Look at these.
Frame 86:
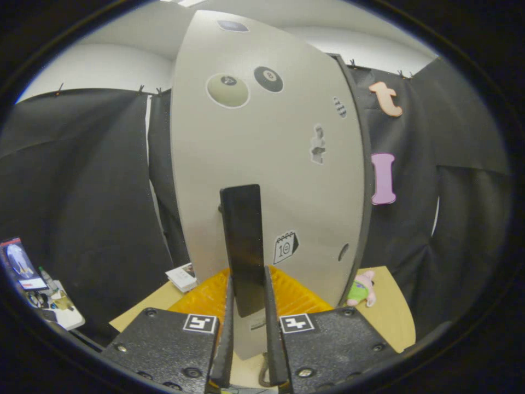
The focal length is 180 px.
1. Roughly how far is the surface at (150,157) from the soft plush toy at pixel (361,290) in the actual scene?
About 138.9 centimetres.
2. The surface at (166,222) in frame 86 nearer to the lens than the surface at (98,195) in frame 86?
No.
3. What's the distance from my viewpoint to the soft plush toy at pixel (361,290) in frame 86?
About 45.8 centimetres.
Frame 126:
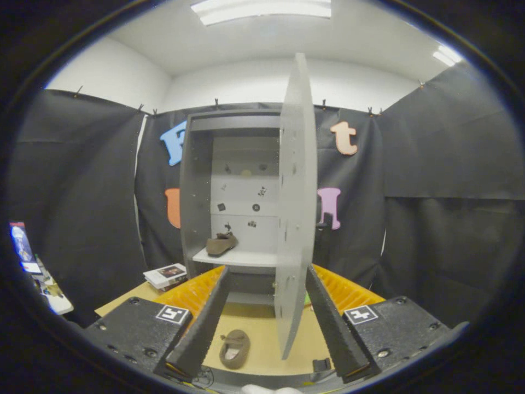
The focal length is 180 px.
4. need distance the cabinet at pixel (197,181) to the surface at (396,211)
About 115.9 centimetres.
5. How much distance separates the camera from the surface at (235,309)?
About 67.1 centimetres.
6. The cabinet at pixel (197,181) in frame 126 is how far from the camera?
About 68.8 centimetres.
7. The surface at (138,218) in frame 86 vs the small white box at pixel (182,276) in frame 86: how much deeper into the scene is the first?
About 25.3 centimetres.
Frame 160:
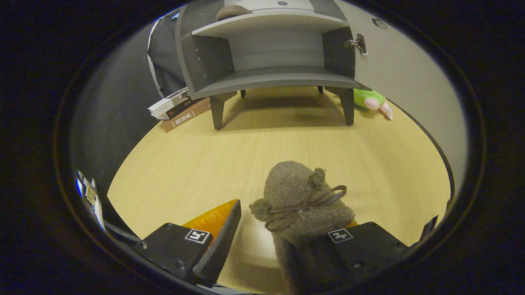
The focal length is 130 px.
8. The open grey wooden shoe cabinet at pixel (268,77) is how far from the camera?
About 26.1 centimetres.
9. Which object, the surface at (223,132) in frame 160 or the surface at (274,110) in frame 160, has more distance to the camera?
The surface at (274,110) in frame 160.
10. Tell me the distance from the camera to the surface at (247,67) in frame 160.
About 43.6 centimetres.
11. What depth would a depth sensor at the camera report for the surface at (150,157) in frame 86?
About 97.3 centimetres.
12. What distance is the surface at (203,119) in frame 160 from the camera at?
About 42.7 centimetres.
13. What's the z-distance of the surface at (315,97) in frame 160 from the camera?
About 44.3 centimetres.
